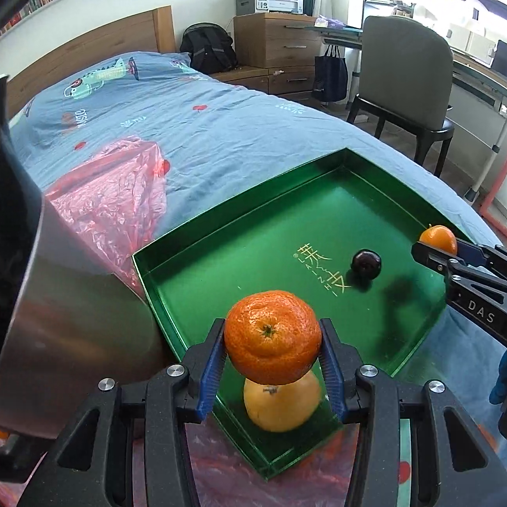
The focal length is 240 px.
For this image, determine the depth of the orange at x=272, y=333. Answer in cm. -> 9.3 cm.
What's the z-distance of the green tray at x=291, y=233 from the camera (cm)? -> 25.1 cm.
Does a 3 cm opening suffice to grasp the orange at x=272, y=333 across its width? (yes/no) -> No.
